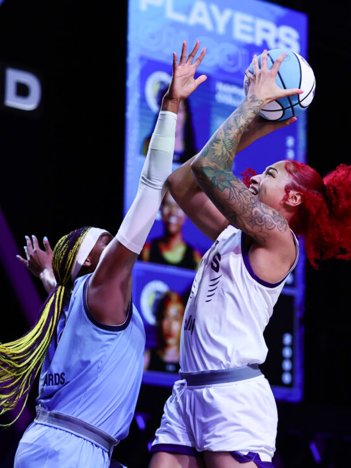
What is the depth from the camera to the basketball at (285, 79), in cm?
626.2
